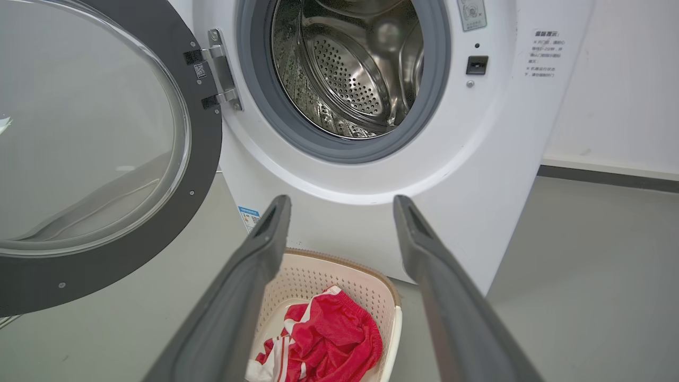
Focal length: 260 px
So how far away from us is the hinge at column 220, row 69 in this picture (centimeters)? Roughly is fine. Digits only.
47
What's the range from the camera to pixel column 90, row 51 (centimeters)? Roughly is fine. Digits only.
34
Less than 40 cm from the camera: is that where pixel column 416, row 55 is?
no
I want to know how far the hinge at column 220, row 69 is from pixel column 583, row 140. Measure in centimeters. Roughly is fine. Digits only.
103
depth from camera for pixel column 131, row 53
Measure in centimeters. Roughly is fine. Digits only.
37
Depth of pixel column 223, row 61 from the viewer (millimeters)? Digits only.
462
